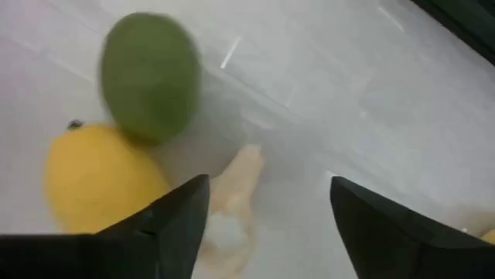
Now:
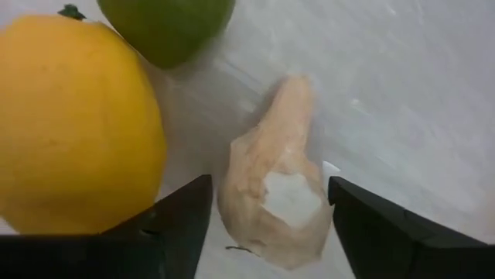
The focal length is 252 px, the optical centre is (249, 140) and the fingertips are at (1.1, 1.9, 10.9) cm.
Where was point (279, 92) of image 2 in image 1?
[234, 158]
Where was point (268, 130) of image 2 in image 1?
[222, 183]
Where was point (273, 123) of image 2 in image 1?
[225, 179]
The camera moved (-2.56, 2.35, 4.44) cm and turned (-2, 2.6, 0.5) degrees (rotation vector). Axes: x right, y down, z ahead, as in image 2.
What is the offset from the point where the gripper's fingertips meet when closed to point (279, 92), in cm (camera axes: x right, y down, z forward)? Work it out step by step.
Match in image 1: (234, 158)
Lens distortion: small
With the camera's turn undone = (234, 158) rotated by (2, -2.6, -0.5) degrees = (223, 149)
Shift in y = 149 - 92 = 57 px
Pixels from centre = 149 - 140 = 9 px
Depth = (focal length * move down - pixels from centre * move ahead) / shift = (252 * 2.35 - 9 * 4.44) / 57 = (592.2 - 39.96) / 57 = 552.24 / 57 = 9.7 cm
Right of the camera = (x - centre x) * depth / focal length = (279 - 249) * 9.7 / 252 = 1.2 cm
Down from the camera = (y - centre y) * depth / focal length = (92 - 140) * 9.7 / 252 = -1.8 cm
Offset = (right, down, depth) - fingertips = (1.2, -1.8, 9.7) - (1.1, 1.9, 10.9) = (0.1, -3.7, -1.2) cm
Between the fingers? no
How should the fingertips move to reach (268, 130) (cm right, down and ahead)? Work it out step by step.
Match in image 1: (222, 183)
Lens distortion: small
With the camera's turn undone = (222, 183) rotated by (2, -2.6, -0.5) degrees = (211, 175)
Shift in x = 211 - 268 = -57 px
Pixels from centre = 211 - 249 = -38 px
Depth = (focal length * move right - pixels from centre * move ahead) / shift = (252 * (-2.56) - (-38) * 4.44) / (-57) = (-645.12 - (-168.72)) / (-57) = -476.4 / (-57) = 8.4 cm
Right of the camera = (x - centre x) * depth / focal length = (268 - 249) * 8.4 / 252 = 0.6 cm
Down from the camera = (y - centre y) * depth / focal length = (130 - 140) * 8.4 / 252 = -0.3 cm
Offset = (right, down, depth) - fingertips = (0.6, -0.3, 8.4) - (1.1, 1.9, 10.9) = (-0.5, -2.2, -2.5) cm
Between the fingers? no
